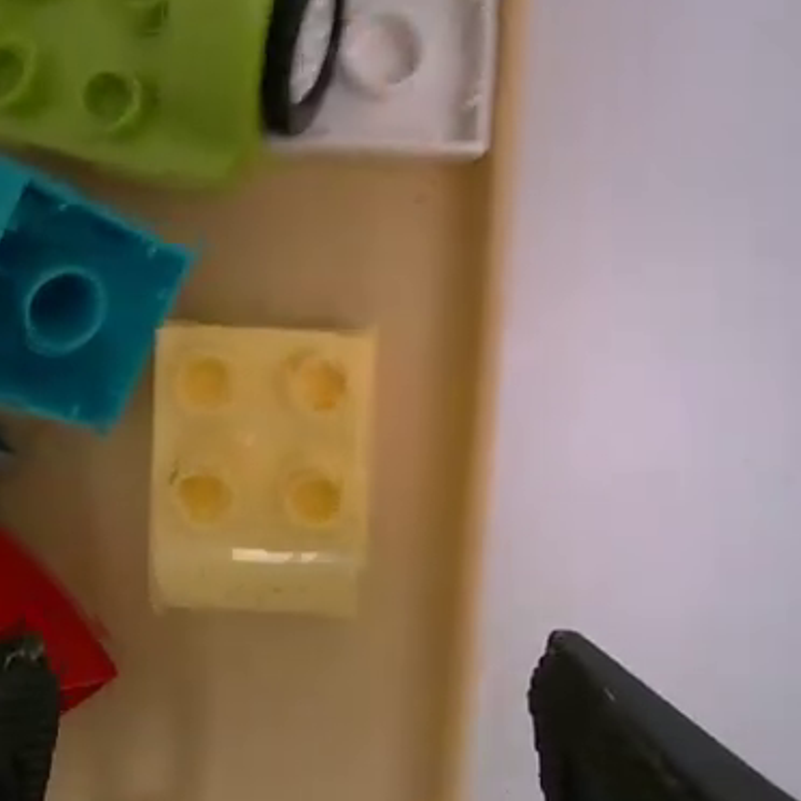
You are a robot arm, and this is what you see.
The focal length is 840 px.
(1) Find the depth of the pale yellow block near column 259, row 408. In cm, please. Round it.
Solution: Approximately 13cm.
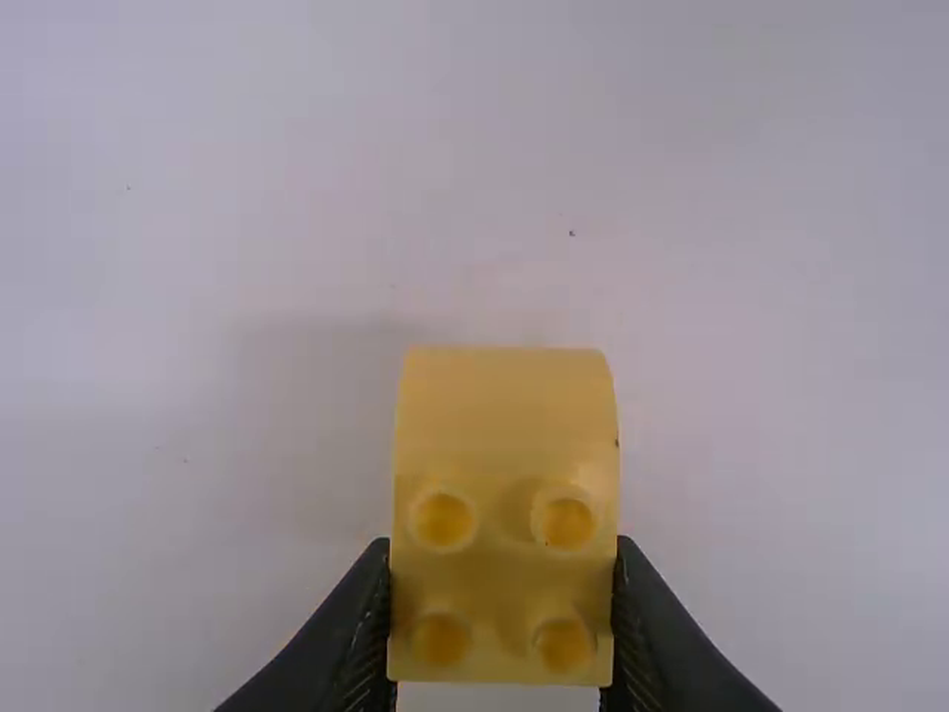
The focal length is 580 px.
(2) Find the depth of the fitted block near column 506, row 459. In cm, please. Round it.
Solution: Approximately 8cm.
